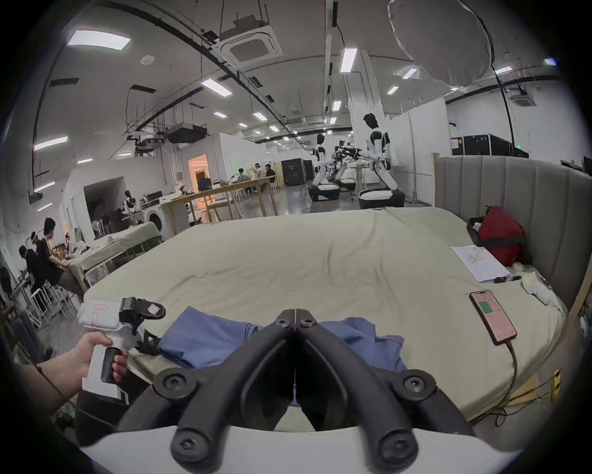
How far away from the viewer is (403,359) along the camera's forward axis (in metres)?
0.208

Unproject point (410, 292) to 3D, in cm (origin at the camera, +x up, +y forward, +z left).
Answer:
(-13.2, 34.8, -27.4)

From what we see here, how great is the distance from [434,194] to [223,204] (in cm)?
319.1

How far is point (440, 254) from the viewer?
453 millimetres

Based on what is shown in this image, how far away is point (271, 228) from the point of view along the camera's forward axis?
994 mm

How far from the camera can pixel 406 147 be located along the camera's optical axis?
8.789 ft

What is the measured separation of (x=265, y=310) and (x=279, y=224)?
0.710 m

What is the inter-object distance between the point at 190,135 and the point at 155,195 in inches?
114.18

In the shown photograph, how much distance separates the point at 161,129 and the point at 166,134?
103.5 cm

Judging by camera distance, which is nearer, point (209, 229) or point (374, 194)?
point (209, 229)

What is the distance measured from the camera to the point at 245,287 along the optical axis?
1.563ft

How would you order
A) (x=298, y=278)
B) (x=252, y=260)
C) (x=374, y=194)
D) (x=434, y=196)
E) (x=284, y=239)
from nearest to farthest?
(x=298, y=278) < (x=252, y=260) < (x=284, y=239) < (x=434, y=196) < (x=374, y=194)

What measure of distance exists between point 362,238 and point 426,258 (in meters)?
0.272

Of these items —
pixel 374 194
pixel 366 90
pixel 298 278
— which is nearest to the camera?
pixel 298 278

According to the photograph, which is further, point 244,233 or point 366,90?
point 366,90

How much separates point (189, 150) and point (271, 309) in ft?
28.507

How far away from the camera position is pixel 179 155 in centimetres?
636.6

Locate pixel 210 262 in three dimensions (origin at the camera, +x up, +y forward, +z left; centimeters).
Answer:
(-10.2, 66.3, 35.3)

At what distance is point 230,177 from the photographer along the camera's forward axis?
6.792 m

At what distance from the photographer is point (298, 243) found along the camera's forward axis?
0.724 metres

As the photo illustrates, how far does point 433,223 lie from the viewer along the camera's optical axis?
2.239 feet

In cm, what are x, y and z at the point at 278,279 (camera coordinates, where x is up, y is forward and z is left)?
(-12.2, 49.7, 5.0)

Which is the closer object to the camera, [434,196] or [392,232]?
[392,232]
